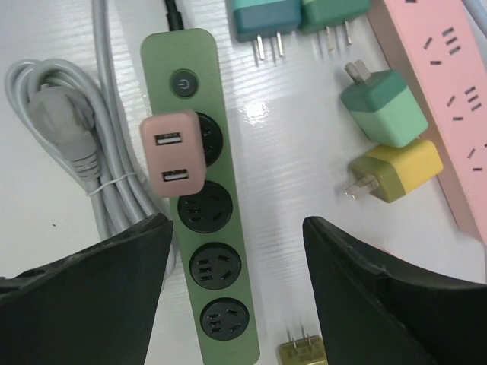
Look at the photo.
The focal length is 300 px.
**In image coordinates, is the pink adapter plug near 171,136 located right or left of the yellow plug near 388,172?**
left

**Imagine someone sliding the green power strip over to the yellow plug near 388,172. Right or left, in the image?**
right

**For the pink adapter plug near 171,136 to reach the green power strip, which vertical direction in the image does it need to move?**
up

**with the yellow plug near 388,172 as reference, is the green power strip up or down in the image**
up

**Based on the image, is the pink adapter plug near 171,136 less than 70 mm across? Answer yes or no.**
Yes

